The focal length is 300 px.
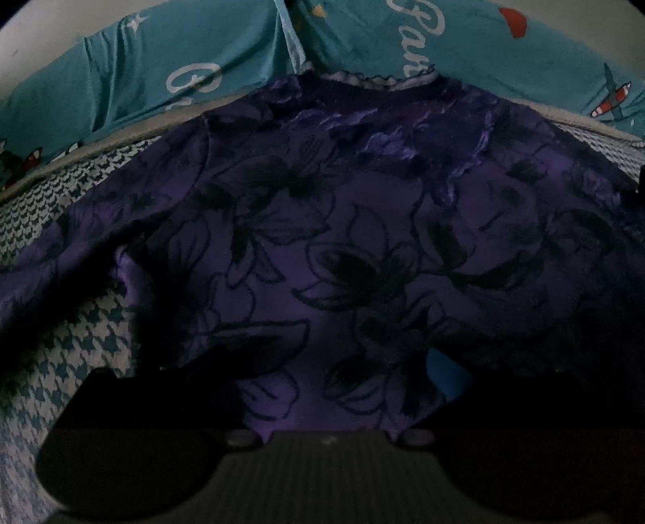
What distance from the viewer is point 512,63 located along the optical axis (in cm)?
29.6

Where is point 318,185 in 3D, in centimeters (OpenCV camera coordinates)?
(-0.8, -6.6, 20.7)

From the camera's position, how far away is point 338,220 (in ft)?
0.628

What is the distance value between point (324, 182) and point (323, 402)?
147 millimetres

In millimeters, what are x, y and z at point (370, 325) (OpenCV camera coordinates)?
(22, 25, 156)

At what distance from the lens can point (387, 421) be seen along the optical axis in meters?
0.127

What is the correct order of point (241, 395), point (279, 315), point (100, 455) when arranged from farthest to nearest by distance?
point (279, 315) → point (241, 395) → point (100, 455)

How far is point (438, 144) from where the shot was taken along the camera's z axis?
0.232 m

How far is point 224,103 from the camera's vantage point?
291 mm

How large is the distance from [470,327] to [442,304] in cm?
2.1

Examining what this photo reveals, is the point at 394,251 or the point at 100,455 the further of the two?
the point at 394,251

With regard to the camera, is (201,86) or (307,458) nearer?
(307,458)

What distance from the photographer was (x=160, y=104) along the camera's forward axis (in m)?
0.287

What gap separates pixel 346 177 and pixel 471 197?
98 millimetres

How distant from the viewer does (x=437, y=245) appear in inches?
7.32

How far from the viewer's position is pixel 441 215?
0.199 metres

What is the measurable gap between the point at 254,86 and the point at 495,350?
1.164 ft

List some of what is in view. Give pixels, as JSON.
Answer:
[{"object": "houndstooth bedsheet", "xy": [61, 355]}]
